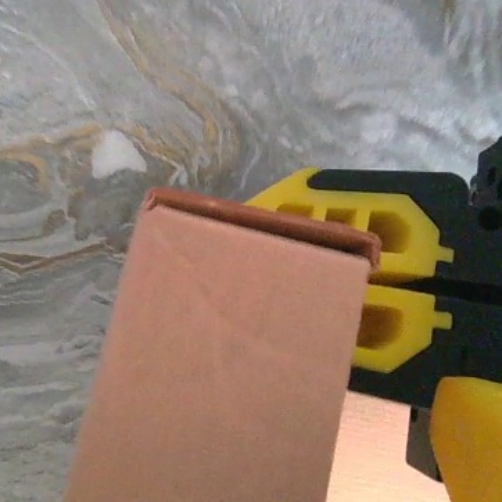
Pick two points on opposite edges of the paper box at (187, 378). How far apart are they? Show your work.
True size ≈ 3.9 cm
Edge pixels: (102, 360), (341, 411)
Apparent size = sqrt((341 - 102)^2 + (411 - 360)^2) = 244 px
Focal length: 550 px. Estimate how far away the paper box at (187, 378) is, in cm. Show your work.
Depth = focal length * true size / apparent size = 550 * 3.9 / 244 = 8.8 cm
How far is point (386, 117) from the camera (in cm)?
26.4
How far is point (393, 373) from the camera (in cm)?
12.4
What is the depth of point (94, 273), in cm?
20.4
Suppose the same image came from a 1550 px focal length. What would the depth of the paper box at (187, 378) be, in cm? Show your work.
Depth = focal length * true size / apparent size = 1550 * 3.9 / 244 = 24.8 cm
